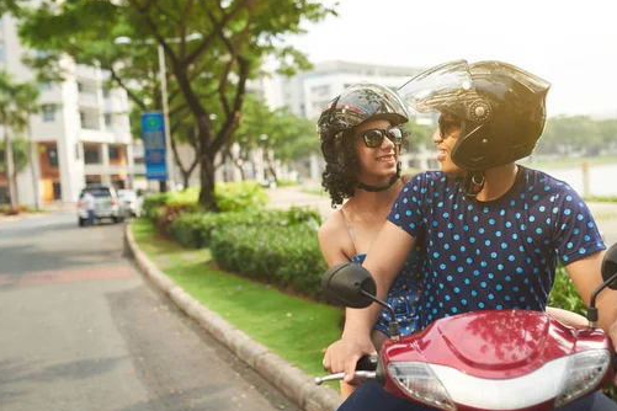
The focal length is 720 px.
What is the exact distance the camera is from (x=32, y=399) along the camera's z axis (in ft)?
16.8

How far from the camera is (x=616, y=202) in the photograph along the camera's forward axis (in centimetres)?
1962

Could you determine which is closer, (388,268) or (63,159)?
(388,268)

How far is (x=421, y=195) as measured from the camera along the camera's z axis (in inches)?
85.5

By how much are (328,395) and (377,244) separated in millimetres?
2442

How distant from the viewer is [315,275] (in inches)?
306

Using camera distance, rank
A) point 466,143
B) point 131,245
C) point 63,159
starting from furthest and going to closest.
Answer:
point 63,159 → point 131,245 → point 466,143

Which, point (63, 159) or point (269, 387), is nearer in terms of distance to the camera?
point (269, 387)

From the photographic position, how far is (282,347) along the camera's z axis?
230 inches

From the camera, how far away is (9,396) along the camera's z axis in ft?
17.1

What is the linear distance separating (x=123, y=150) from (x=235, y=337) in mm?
72816

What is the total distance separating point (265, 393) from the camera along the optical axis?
5.06 m

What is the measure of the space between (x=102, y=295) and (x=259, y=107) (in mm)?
46444

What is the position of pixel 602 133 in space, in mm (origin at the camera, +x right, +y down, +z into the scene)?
(6162, -1508, 14944)

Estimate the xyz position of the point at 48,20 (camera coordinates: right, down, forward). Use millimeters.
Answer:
(-5738, -4094, 15994)

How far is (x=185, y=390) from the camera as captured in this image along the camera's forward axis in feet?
17.1

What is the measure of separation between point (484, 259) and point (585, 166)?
72.3 feet

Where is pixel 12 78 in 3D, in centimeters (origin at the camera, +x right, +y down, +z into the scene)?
(-1936, -835, 4751)

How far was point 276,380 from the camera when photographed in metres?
5.19

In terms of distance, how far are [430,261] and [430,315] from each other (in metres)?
0.19

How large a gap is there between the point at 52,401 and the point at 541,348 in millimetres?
4322

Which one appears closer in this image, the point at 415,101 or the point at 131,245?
the point at 415,101

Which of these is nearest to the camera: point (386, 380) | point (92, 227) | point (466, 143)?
point (386, 380)
